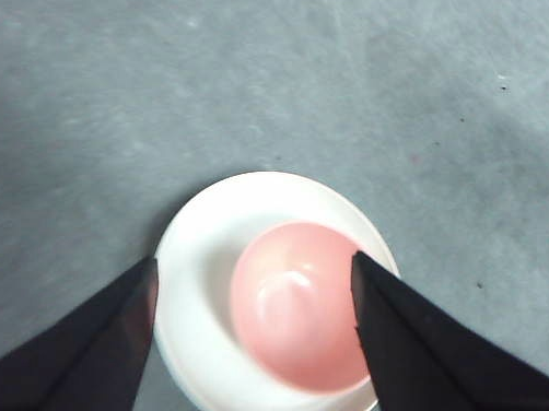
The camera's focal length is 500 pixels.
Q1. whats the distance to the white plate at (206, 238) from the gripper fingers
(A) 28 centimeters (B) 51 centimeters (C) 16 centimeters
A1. A

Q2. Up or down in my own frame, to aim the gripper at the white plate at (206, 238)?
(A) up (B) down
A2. B

